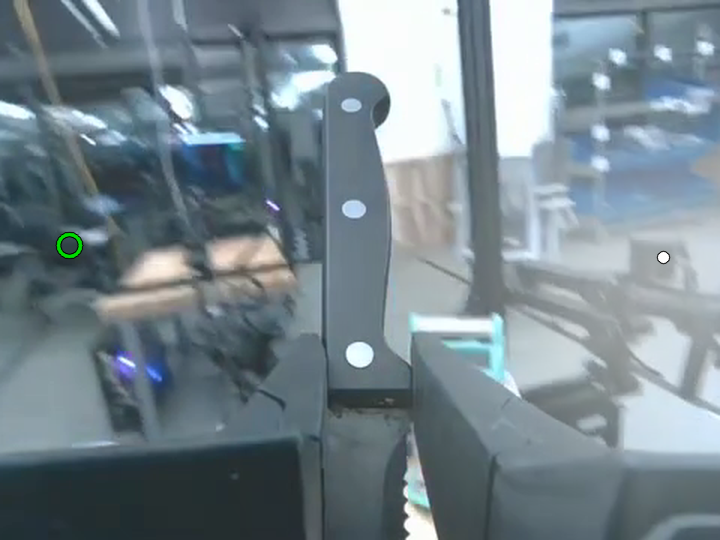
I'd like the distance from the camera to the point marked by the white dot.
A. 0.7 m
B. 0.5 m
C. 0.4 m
A
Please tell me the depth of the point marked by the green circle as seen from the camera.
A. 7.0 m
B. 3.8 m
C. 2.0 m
B
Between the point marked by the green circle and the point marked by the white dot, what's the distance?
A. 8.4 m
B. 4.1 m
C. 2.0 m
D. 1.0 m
B
